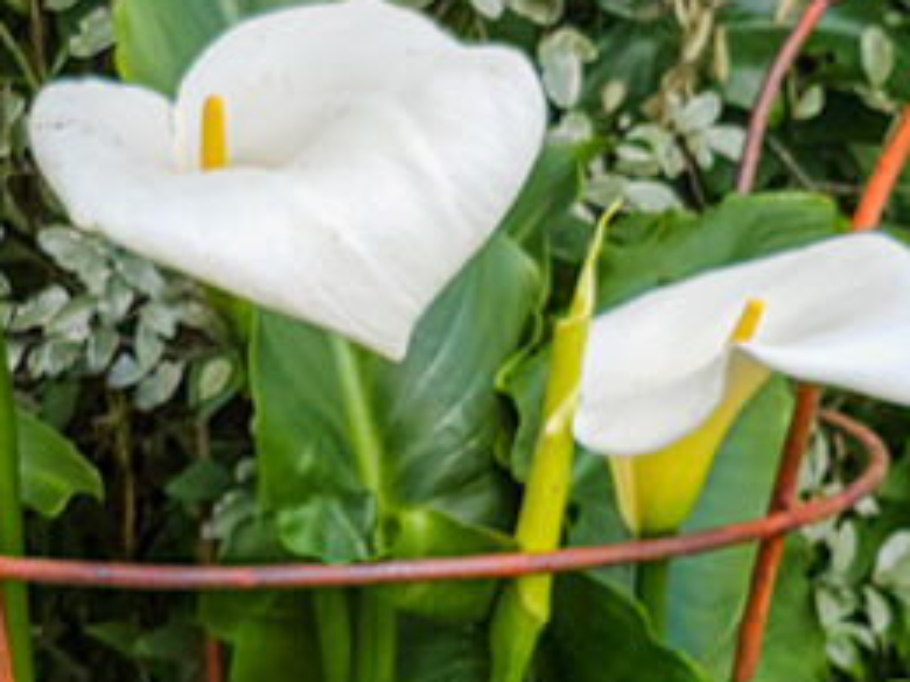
<question>Determine whether the white calla lily flower at (306, 162) is positioned farther from the camera than the vertical support rod at (806, 393). Reply YES or NO.</question>
<answer>NO</answer>
<question>Where along the depth axis is pixel (299, 96), counting from the camera, in cm? Round it. Tell me briefly.</question>
<answer>Approximately 74 centimeters.</answer>
<question>depth of pixel (82, 267)
(in cm) Round it. Tell me briefly.</question>
<answer>About 96 centimeters.</answer>
<question>Need depth of pixel (278, 620) from the camera. (in cm) Round it. Tell me briefly.</question>
<answer>Roughly 87 centimeters from the viewpoint.</answer>
<question>What's the range from the camera to pixel (306, 264), in cm? Round it. Tell me briefly.</question>
<answer>Approximately 65 centimeters.</answer>
<question>Can you estimate how far the vertical support rod at (806, 393) is from the white calla lily flower at (306, 162), in cm? Round it. Tell me briefly.</question>
<answer>Looks like 18 centimeters.</answer>
